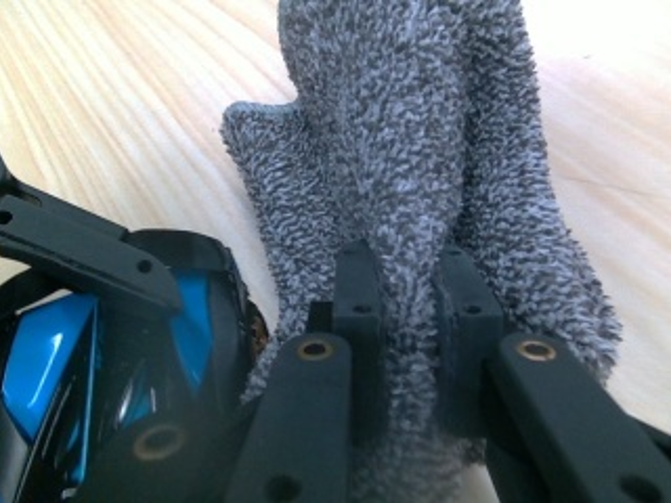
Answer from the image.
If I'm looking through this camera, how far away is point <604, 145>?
5.8 inches
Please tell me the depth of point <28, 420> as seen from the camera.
4.2 inches
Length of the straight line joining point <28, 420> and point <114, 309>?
1.2 inches
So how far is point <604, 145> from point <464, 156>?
3.3 inches
